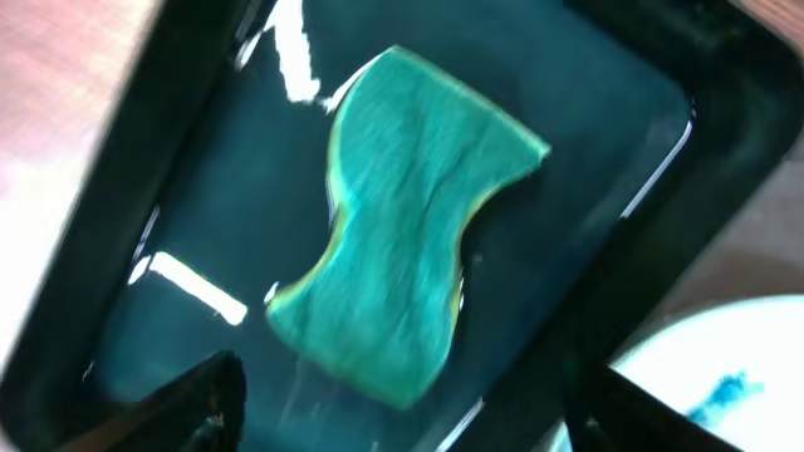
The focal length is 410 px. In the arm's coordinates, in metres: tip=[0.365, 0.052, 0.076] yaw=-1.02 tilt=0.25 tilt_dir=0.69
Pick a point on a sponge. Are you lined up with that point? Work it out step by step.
Sponge: at (402, 215)
Going straight down, the gripper lands at: (405, 290)
Gap right in the picture ≈ -0.001 m
Gap up in the picture ≈ 0.027 m
Picture right, in the arm's axes = (cos(yaw), sin(yaw)) = (cos(-1.02), sin(-1.02)) = (0.523, -0.852)
Picture up, in the arm's axes = (-sin(yaw), cos(yaw)) = (0.852, 0.523)
Move = gap right × picture right + gap up × picture up = -0.001 × (0.523, -0.852) + 0.027 × (0.852, 0.523) = (0.022, 0.015) m
Target = tip + move = (0.365, 0.052) + (0.022, 0.015) = (0.387, 0.067) m
Length of the move = √(0.022² + 0.015²) = 0.027 m
Lined up (within 0.02 m)? 0.027 ≥ 0.02, so no
